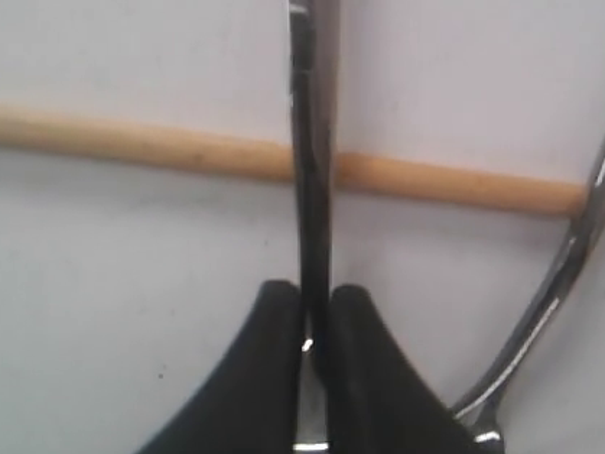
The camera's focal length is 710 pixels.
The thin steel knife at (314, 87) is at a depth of 0.132 m.
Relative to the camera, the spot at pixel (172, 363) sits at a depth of 0.143 m.
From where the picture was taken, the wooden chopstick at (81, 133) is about 0.131 m away.
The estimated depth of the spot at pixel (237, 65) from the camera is 0.131 m.
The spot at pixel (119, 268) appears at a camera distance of 0.138 m.
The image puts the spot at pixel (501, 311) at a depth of 0.148 m.
